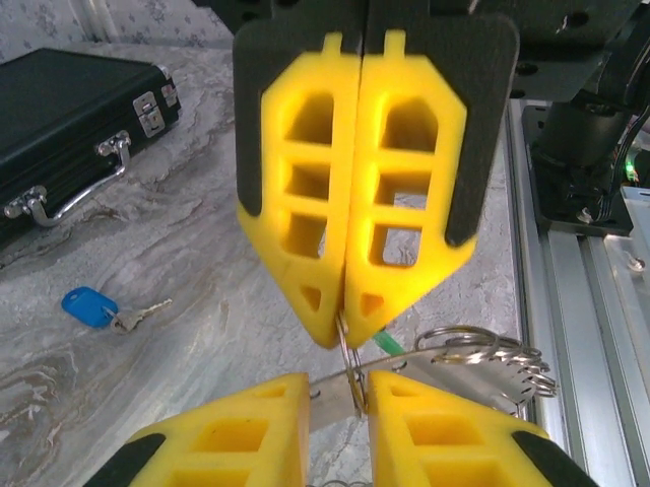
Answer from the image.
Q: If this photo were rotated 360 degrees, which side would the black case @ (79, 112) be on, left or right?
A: left
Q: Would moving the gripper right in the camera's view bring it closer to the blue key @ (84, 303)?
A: no
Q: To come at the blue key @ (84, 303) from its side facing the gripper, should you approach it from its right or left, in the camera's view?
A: right
